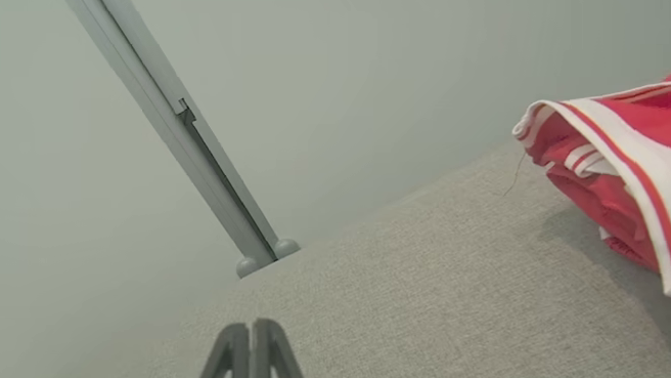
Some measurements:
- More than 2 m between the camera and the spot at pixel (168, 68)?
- No
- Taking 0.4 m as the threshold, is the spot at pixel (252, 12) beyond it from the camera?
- Yes
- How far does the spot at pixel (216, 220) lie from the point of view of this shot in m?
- 0.791 m
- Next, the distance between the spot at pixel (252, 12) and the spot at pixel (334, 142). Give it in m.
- 0.206 m
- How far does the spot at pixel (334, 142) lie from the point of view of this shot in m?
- 0.769 m
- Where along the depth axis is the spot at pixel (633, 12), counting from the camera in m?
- 0.761 m
